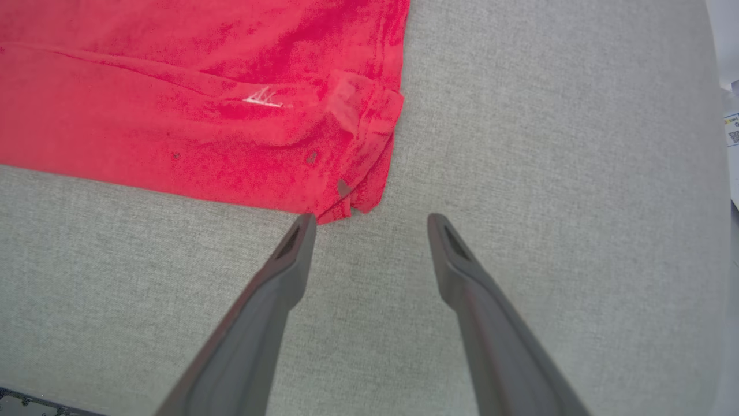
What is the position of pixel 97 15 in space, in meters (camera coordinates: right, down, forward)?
(-0.158, -0.111, 0.156)

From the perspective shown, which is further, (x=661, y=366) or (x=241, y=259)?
(x=661, y=366)

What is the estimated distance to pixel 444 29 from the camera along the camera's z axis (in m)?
0.19

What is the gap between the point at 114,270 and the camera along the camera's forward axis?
0.492ft

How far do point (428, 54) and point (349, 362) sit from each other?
19.4 cm

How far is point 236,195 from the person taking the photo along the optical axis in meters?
0.15

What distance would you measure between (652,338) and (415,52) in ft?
0.83

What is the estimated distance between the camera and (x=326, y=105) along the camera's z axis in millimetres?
151

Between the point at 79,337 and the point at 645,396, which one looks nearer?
the point at 79,337

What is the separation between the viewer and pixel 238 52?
0.521 feet

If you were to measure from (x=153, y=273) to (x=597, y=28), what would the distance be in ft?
1.13

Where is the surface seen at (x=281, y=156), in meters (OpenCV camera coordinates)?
(-0.047, -0.026, 0.154)

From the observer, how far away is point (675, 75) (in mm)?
217

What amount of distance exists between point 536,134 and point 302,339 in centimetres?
19.4

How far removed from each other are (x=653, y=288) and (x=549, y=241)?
9.3 centimetres

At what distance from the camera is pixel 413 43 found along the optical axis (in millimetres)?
180

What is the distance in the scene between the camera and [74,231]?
0.488ft

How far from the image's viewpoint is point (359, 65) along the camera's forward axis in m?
0.17

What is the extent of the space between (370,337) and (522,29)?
230 millimetres

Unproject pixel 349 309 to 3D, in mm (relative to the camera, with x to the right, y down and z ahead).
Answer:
(-10, 60, 161)

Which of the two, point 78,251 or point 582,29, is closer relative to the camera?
point 78,251

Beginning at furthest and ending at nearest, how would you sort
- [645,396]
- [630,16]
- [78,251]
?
[630,16] > [645,396] > [78,251]

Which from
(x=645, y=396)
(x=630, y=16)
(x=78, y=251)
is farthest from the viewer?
(x=630, y=16)
